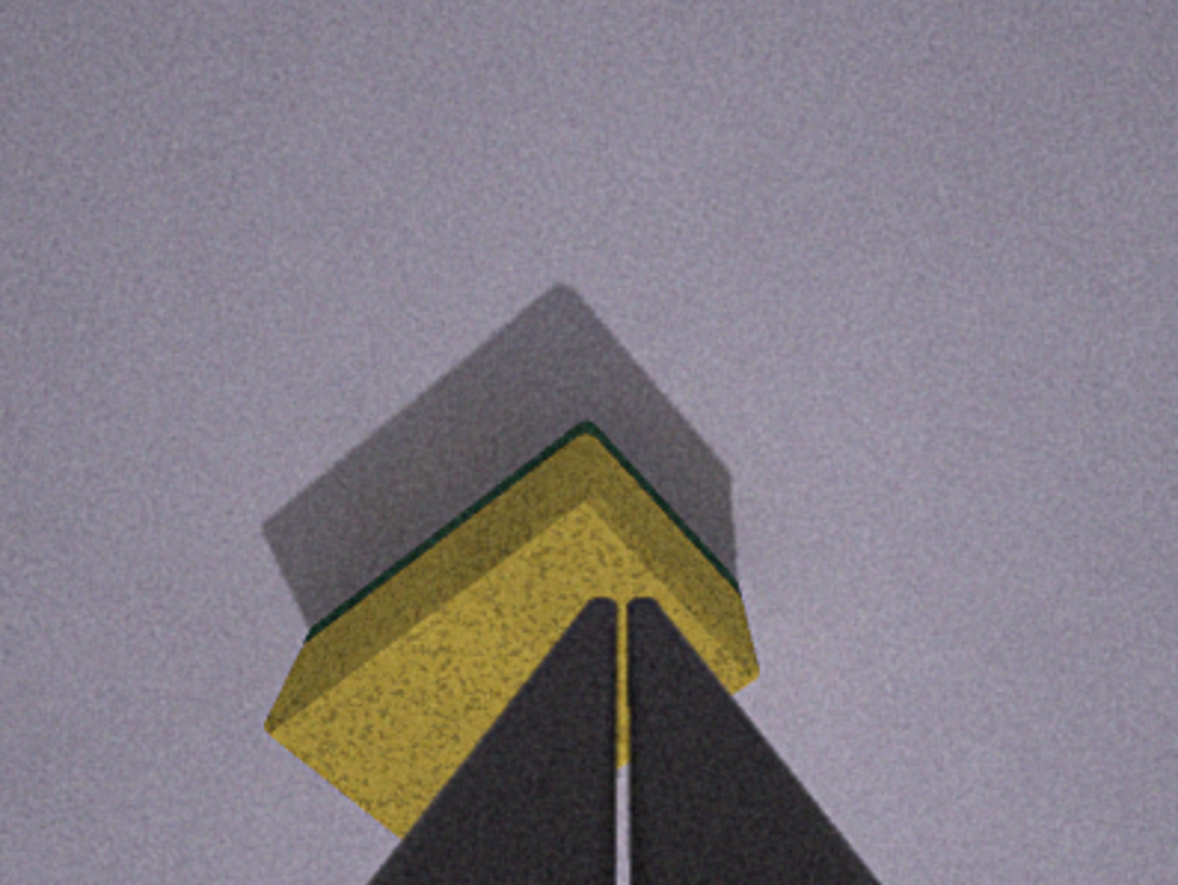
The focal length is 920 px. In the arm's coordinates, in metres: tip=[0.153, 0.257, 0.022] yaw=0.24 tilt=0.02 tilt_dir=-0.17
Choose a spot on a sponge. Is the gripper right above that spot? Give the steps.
Sponge: pixel (491, 622)
Where the gripper would land: (614, 376)
Gap right in the picture ≈ -0.024 m
Gap up in the picture ≈ -0.036 m
Picture right, in the arm's axes = (cos(yaw), sin(yaw)) = (cos(0.24), sin(0.24)) = (0.971, 0.238)
Picture up, in the arm's axes = (-sin(yaw), cos(yaw)) = (-0.238, 0.971)
Move = gap right × picture right + gap up × picture up = -0.024 × (0.971, 0.238) + (-0.036) × (-0.238, 0.971) = (-0.015, -0.041) m
Goal = tip + move = (0.153, 0.257) + (-0.015, -0.041) = (0.138, 0.216) m
Distance to move = √((-0.015)² + (-0.041)²) = 0.044 m
Lined up (within 0.02 m)? 0.044 ≥ 0.02, so no
